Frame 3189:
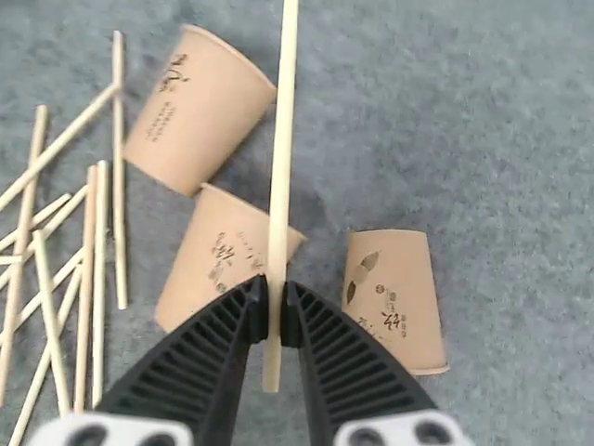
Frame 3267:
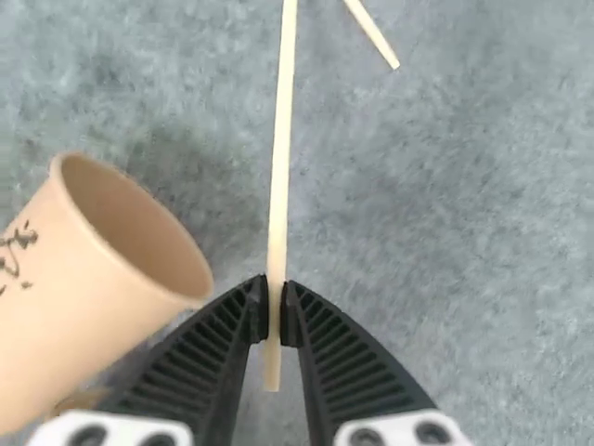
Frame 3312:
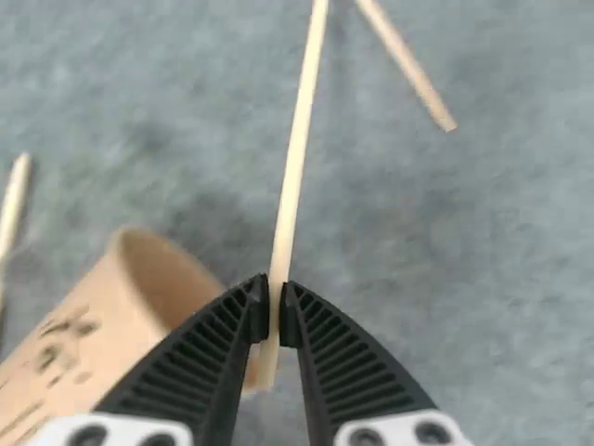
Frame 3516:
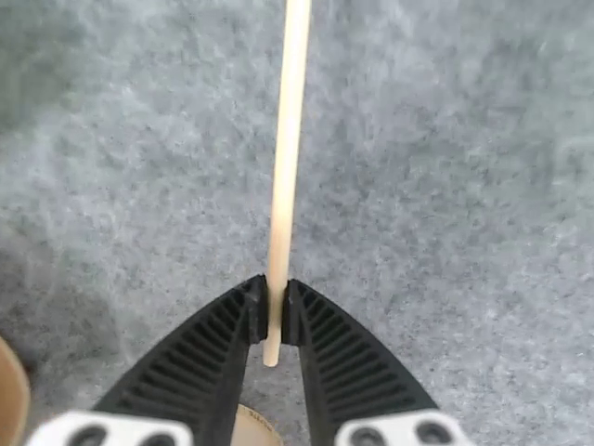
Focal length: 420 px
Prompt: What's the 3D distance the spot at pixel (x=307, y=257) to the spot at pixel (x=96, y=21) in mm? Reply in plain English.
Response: It comes to 99mm.

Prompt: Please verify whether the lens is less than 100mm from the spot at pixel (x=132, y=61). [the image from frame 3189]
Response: no

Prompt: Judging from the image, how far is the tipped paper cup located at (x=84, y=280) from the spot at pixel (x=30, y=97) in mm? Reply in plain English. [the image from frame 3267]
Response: That's roughly 106mm.

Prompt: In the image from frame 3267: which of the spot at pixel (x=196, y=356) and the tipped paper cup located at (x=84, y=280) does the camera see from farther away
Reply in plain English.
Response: The tipped paper cup located at (x=84, y=280) is farther.

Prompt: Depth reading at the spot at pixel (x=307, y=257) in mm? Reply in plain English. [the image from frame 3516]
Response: Roughly 152mm from the viewpoint.

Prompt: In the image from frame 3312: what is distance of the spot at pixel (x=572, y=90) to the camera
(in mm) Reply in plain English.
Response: It's about 221mm away.

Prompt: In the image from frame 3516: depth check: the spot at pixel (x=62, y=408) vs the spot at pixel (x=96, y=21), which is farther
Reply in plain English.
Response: That would be the spot at pixel (x=62, y=408).

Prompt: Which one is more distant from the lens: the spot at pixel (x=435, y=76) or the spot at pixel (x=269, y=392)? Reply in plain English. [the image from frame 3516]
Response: The spot at pixel (x=269, y=392) is farther.

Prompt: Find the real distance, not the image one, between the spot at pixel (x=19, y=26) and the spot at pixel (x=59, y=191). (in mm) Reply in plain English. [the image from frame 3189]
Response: Around 121mm, point to point.

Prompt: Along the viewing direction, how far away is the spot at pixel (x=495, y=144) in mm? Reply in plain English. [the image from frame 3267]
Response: Depth: 224mm.

